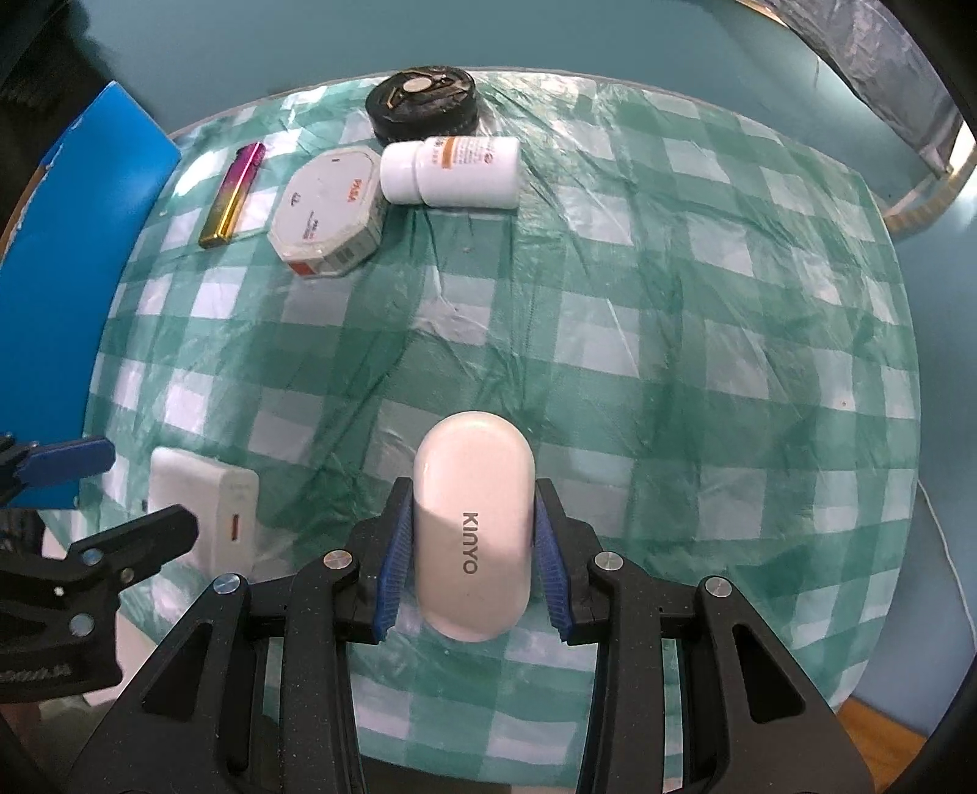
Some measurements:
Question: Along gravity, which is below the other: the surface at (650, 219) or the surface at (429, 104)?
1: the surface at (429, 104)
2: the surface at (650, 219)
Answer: 2

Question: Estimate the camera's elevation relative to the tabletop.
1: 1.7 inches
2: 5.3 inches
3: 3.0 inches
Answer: 2

